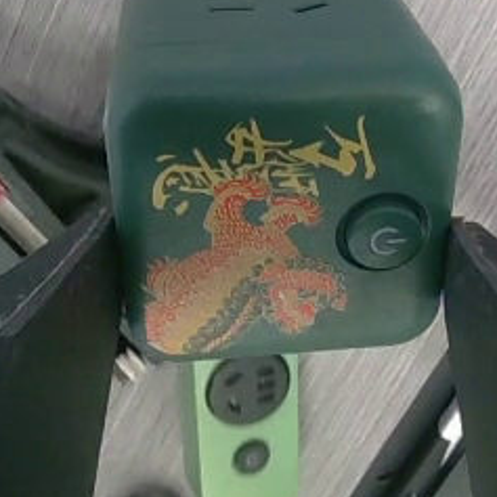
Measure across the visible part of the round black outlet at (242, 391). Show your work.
Physical size ≈ 3.4 cm
Opposite edges: (206, 391), (288, 391)
Size in pixels = 288 − 206 = 82 px
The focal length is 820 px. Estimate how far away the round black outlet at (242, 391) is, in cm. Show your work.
Distance = focal length × physical size ÷ size in pixels = 820 × 3.4 ÷ 82 = 34.0 cm
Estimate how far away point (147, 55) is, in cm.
12.6
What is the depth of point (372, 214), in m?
0.13
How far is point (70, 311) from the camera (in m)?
0.10
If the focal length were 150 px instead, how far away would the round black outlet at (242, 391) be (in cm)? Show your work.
Distance = focal length × physical size ÷ size in pixels = 150 × 3.4 ÷ 82 = 6.2 cm
